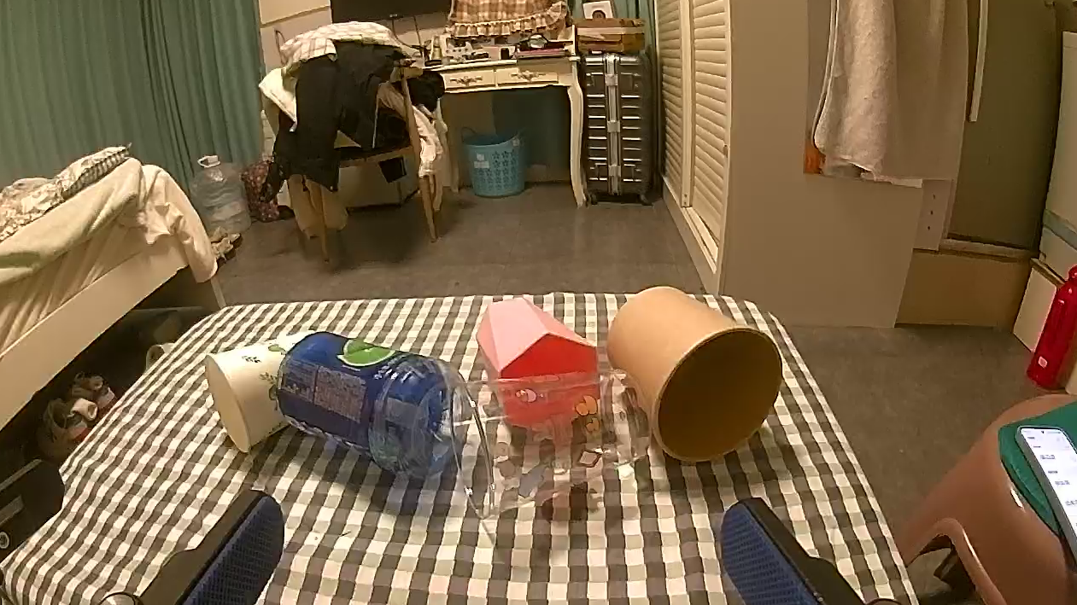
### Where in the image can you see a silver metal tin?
No silver metal tin visible

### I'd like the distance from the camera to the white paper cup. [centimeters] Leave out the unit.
29.8

